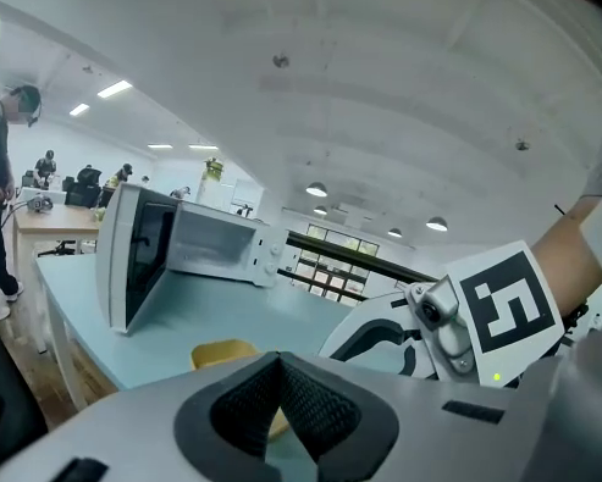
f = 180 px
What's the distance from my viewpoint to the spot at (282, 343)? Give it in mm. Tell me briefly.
The range from the camera to the spot at (282, 343) is 386 mm.
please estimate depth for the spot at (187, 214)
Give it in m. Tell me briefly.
In camera coordinates, the spot at (187, 214) has a depth of 0.549 m.
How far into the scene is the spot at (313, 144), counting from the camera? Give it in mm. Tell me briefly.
The depth of the spot at (313, 144) is 4179 mm.
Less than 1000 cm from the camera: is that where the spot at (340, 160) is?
yes
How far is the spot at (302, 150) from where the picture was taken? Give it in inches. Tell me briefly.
Measured from the camera, the spot at (302, 150) is 174.6 in away.
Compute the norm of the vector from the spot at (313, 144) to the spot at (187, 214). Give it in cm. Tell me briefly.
The distance separating the spot at (313, 144) and the spot at (187, 214) is roughly 429.1 cm.
